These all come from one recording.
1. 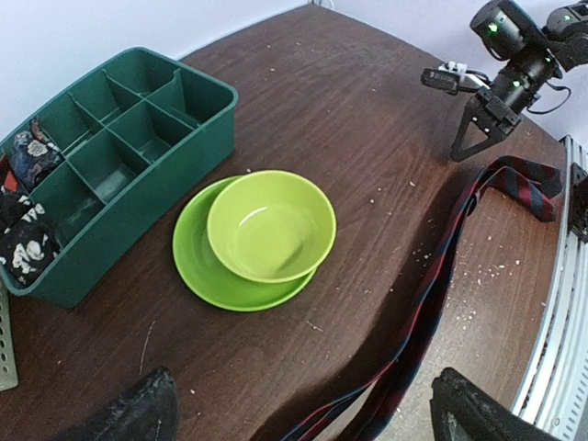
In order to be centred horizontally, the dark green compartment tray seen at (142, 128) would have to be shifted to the right.
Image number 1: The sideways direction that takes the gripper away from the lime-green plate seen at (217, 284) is right.
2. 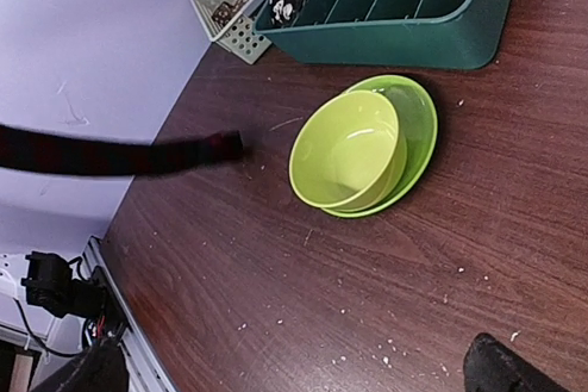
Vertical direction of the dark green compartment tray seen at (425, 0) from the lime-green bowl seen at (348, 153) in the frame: up
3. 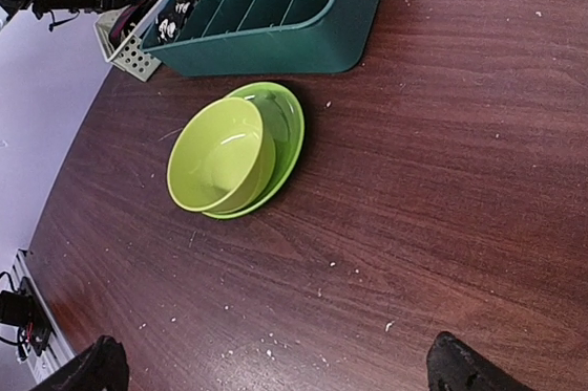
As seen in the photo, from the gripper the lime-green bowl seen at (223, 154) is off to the left.
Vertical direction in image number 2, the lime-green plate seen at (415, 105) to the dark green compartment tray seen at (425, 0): up.
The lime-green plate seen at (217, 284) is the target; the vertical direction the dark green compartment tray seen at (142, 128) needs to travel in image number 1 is down.
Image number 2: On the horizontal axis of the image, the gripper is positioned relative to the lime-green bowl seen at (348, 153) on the left.
